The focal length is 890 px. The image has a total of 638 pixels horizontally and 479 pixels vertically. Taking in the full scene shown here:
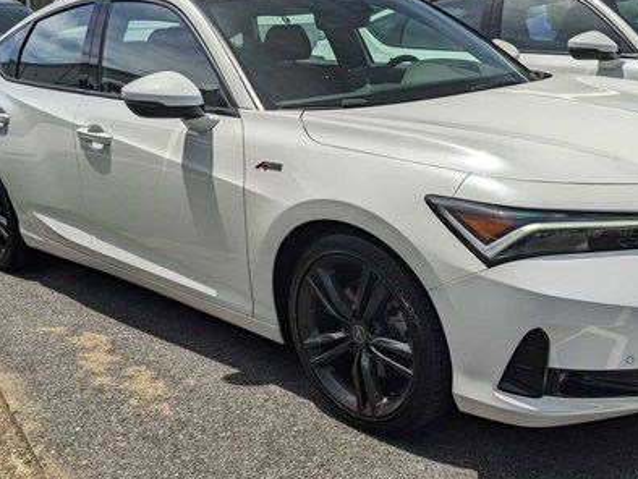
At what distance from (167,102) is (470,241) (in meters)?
1.29

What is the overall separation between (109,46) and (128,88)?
37.3 inches

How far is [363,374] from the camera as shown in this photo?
3059 millimetres

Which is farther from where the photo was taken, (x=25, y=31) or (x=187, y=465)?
(x=25, y=31)

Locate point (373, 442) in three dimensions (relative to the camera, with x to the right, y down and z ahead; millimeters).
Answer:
(189, 707, 3087)

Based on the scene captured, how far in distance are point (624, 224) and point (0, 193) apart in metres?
3.63

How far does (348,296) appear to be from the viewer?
303 centimetres

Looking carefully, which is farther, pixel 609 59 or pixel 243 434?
pixel 609 59

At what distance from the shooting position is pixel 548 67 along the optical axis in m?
5.72

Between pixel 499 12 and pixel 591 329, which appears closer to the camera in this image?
pixel 591 329

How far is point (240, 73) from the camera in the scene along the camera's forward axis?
3468 millimetres

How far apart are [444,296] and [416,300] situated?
0.38ft

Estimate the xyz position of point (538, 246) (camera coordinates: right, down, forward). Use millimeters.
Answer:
(631, 21, 2525)

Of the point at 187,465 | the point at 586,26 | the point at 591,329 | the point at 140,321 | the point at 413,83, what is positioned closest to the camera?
the point at 591,329

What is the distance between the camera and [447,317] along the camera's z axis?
8.78ft

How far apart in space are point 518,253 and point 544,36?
3798 millimetres

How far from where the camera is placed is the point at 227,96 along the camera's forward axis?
11.3 ft

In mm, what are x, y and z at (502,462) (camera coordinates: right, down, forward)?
(607, 736, 2902)

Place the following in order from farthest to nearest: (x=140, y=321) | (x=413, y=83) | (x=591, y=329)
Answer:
1. (x=140, y=321)
2. (x=413, y=83)
3. (x=591, y=329)

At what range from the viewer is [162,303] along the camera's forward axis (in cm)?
463

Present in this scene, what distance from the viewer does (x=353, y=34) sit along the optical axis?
3.82 meters

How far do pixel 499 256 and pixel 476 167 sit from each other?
0.97 feet

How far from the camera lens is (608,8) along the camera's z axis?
5.66m
